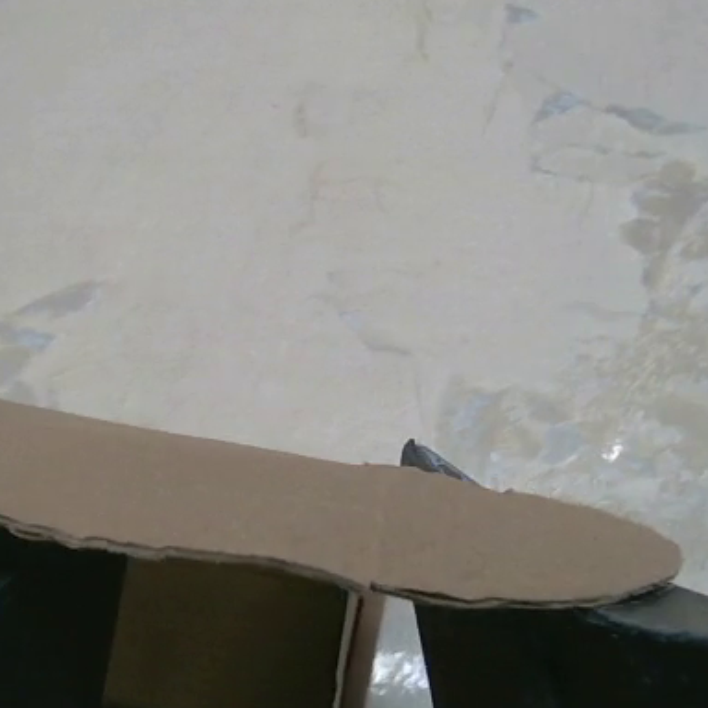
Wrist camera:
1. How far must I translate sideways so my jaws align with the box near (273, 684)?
0.3 centimeters to the right
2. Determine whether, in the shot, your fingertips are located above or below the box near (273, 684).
above
